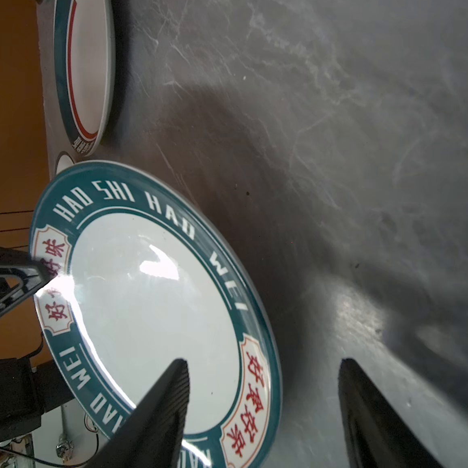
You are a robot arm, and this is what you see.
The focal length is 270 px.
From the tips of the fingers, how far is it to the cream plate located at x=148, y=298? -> 98 millimeters.
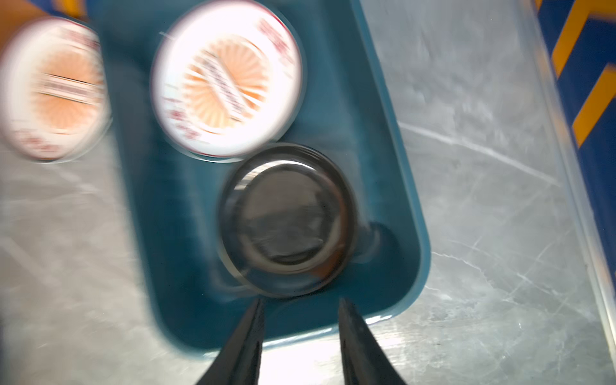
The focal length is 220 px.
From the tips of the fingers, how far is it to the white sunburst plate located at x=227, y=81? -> 239 millimeters.
